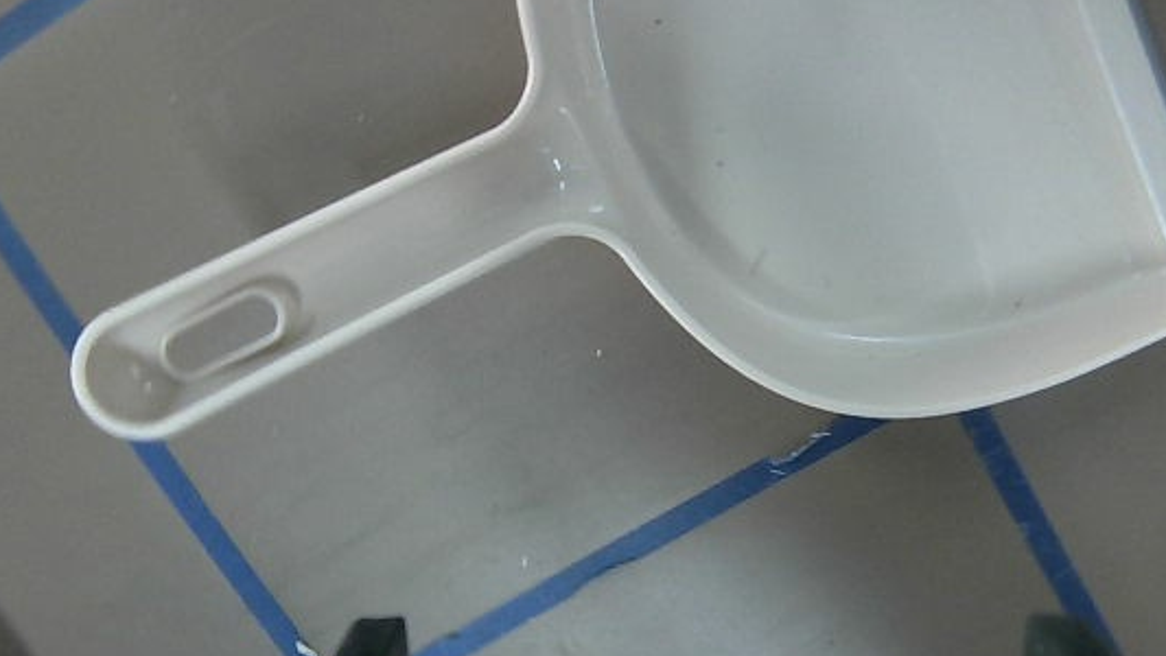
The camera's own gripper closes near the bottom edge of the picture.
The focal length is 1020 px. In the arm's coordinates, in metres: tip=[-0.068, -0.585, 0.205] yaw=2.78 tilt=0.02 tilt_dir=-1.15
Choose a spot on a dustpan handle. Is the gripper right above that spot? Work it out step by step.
Dustpan handle: pixel (182, 348)
Going straight down, the gripper lands at: (695, 407)
Offset right in the picture ≈ -0.134 m
Offset up in the picture ≈ 0.033 m
Picture right, in the arm's axes = (cos(yaw), sin(yaw)) = (cos(2.78), sin(2.78)) = (-0.935, 0.354)
Picture up, in the arm's axes = (-sin(yaw), cos(yaw)) = (-0.354, -0.935)
Move = offset right * picture right + offset up * picture up = -0.134 * (-0.935, 0.354) + 0.033 * (-0.354, -0.935) = (0.114, -0.078) m
Goal = tip + move = (-0.068, -0.585) + (0.114, -0.078) = (0.046, -0.663) m
Length of the move = sqrt(0.114^2 + (-0.078)^2) = 0.138 m
Lined up (within 0.02 m)? 0.138 >= 0.02, so no
